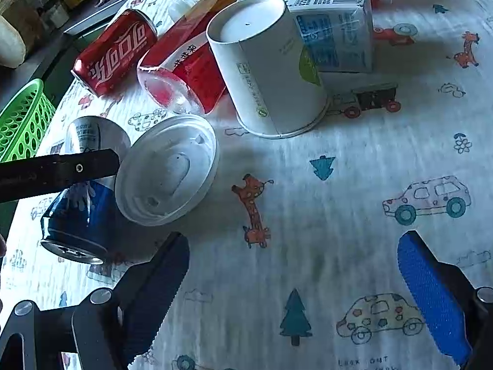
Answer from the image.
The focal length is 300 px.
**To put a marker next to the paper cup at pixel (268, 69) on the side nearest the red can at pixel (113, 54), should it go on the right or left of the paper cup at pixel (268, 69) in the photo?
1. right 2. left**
2

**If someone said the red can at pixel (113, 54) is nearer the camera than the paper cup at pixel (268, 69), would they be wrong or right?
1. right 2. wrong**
2

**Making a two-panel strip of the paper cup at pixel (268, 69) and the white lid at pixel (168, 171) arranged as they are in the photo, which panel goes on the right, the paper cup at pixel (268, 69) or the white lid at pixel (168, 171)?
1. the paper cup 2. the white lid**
1

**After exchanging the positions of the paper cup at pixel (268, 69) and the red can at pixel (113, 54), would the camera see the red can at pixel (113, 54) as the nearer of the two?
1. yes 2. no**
1

